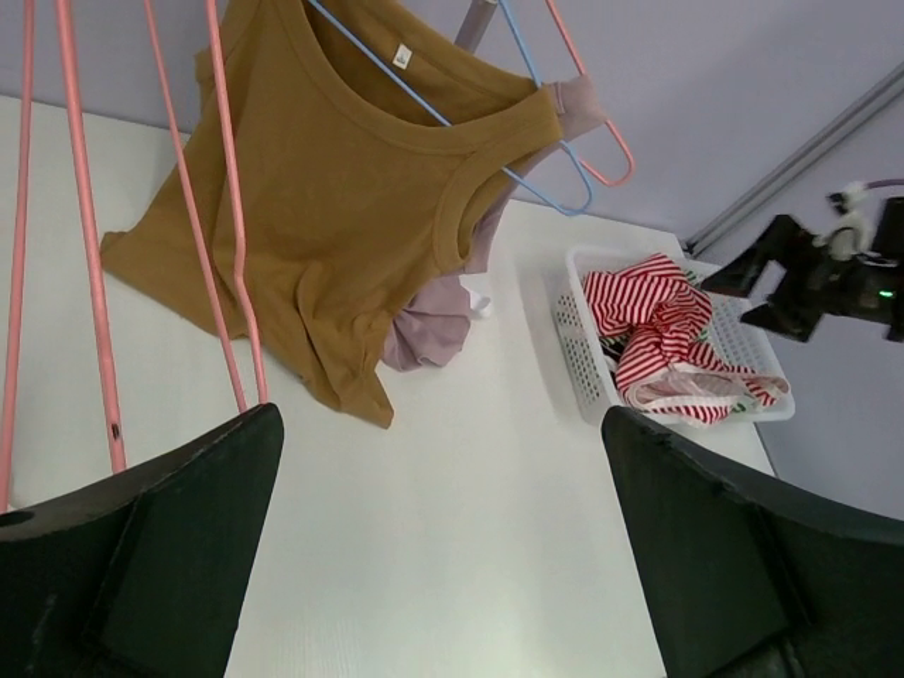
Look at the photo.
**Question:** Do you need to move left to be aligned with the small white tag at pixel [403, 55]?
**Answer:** Yes

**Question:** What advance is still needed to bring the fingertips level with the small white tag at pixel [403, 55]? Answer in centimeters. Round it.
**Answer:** 37 centimeters

